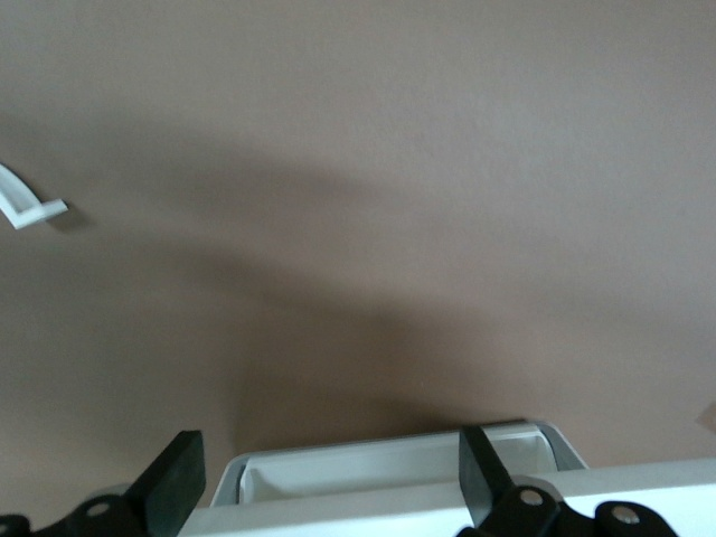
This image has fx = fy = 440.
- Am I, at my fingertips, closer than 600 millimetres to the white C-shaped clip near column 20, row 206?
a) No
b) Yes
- b)
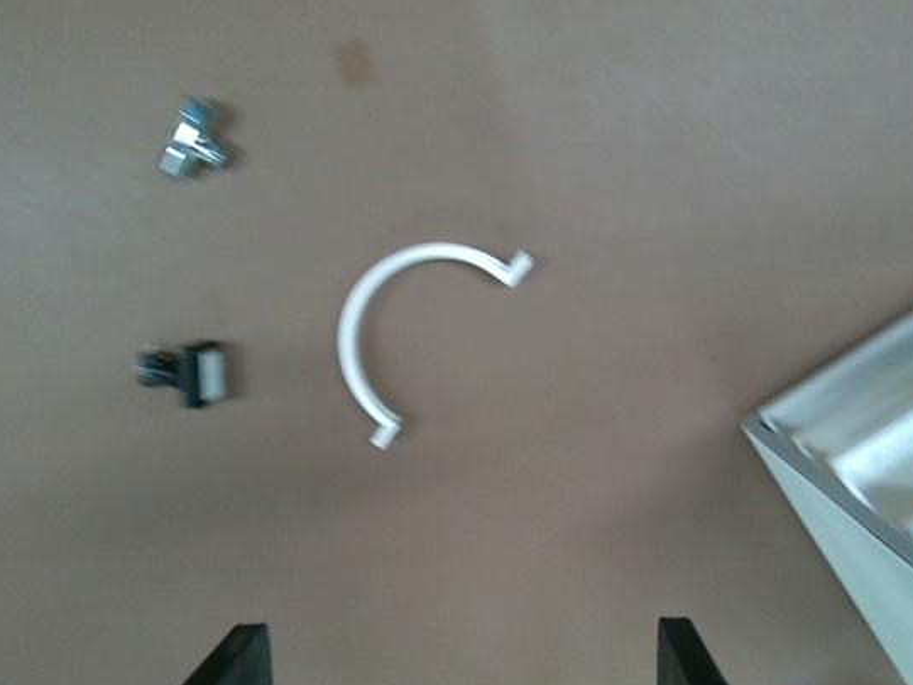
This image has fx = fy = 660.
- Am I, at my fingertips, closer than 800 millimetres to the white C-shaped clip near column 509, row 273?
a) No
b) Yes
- b)
